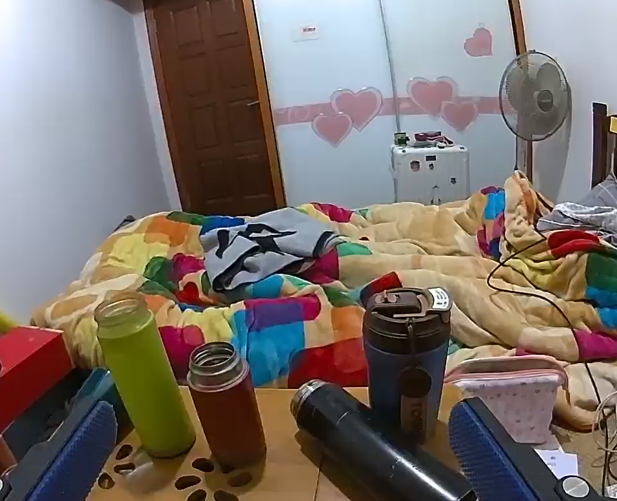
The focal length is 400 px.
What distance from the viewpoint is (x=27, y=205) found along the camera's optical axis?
1511 millimetres

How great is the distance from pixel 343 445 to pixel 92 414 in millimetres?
287

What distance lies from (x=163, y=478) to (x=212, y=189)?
2806 mm

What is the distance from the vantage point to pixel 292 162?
91.41 inches

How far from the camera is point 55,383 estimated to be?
648mm

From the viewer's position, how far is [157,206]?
2839 millimetres

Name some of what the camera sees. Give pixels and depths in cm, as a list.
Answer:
- black cup [385, 463]: 29.6 cm
- bed [417, 276]: 74.6 cm

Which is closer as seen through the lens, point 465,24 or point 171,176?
point 465,24

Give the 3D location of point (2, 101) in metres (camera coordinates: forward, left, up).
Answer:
(1.324, 1.361, 0.731)

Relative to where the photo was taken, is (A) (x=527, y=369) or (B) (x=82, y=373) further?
(B) (x=82, y=373)

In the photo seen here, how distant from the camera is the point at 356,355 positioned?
64.9cm

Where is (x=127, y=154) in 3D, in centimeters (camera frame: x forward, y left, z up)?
(245.7, 120.5, 67.9)

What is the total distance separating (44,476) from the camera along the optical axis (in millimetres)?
67

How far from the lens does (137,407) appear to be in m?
0.353

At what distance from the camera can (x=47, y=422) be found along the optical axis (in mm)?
605

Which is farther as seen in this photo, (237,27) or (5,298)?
(237,27)

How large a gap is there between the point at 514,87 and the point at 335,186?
3.904ft

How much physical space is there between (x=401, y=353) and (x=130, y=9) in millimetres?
3248
